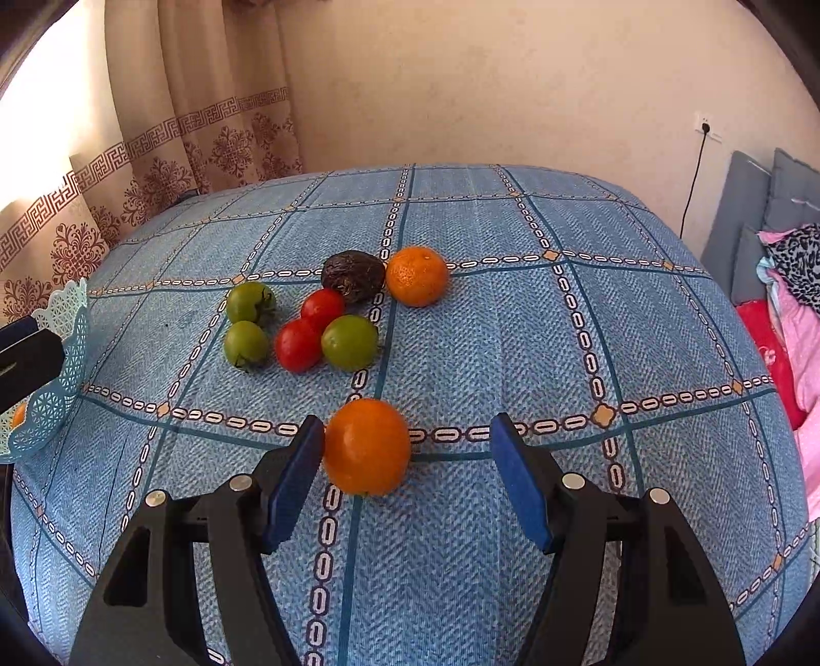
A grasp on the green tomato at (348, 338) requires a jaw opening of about 3 cm.
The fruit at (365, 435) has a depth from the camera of 11 cm.
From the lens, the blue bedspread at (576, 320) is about 17 cm away.
